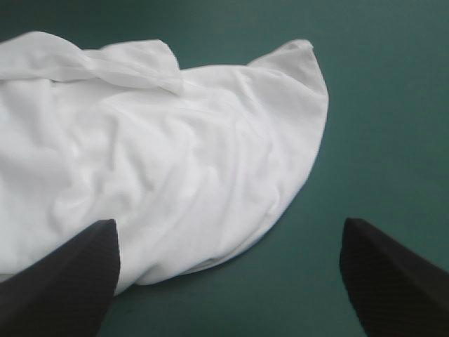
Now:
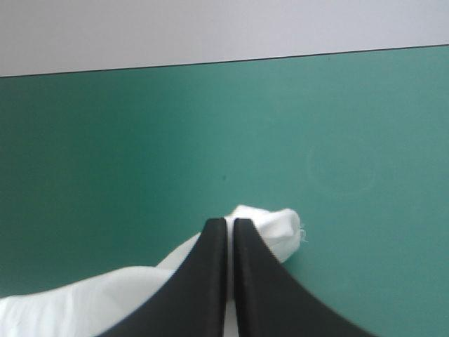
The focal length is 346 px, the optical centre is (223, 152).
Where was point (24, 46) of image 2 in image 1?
out of view
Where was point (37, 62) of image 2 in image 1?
out of view
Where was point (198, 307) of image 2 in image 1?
on the gripper
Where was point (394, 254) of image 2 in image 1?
[364, 62]
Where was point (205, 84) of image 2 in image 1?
out of view
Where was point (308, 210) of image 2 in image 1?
[308, 38]
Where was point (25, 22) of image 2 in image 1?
out of view
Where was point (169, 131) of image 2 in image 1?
out of view
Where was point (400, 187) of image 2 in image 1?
[371, 30]
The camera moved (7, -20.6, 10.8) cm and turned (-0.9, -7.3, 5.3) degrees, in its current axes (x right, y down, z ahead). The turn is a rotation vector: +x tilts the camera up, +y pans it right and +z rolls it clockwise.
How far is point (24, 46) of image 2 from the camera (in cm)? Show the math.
Match in image 1: out of view, so can't triangulate
Estimated depth ≈ 44.5 cm
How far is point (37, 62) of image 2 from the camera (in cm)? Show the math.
Match in image 1: out of view, so can't triangulate
Estimated depth ≈ 42.9 cm
